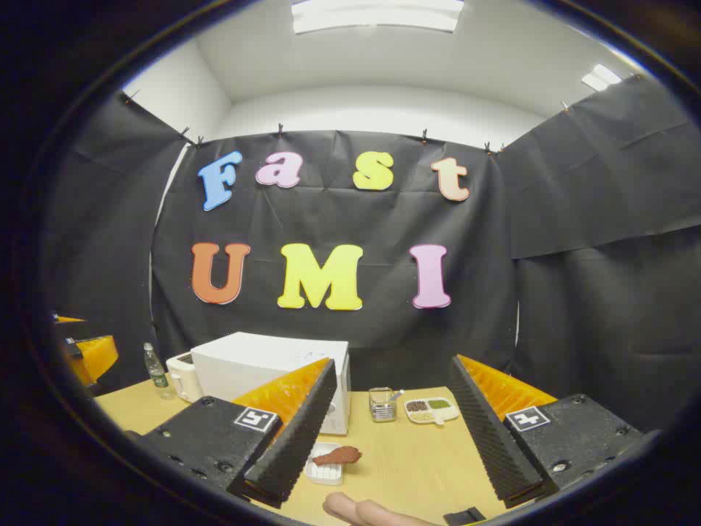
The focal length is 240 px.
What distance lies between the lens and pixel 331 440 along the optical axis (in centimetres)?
43.9

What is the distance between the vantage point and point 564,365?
1.682ft

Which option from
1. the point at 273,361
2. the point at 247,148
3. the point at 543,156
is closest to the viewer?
the point at 273,361

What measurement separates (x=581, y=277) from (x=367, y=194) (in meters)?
0.98

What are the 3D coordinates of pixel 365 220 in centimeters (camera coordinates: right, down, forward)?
(6.3, -20.8, 100.5)

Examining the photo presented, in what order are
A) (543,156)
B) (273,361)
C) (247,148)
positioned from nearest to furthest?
(273,361) < (543,156) < (247,148)

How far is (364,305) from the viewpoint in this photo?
3.054ft

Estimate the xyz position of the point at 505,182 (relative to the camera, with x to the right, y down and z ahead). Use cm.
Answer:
(78.3, -49.0, 94.4)

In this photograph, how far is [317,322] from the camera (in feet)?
3.04

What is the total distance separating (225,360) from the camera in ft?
1.55

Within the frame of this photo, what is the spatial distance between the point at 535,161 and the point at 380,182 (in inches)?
30.36

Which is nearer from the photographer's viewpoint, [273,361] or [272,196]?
[273,361]

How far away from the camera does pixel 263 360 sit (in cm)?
51.0

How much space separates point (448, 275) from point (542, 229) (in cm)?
47.9

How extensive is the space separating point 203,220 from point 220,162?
0.37 meters

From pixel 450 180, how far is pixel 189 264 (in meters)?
1.31

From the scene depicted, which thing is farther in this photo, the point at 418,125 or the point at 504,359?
the point at 418,125

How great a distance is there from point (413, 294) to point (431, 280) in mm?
102

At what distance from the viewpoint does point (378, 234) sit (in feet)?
3.25

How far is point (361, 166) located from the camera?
1046 mm

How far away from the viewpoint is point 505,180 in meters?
0.94

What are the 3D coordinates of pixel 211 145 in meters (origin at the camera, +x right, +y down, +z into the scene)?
(-0.821, -0.746, 0.980)

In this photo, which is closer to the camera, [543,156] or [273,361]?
[273,361]
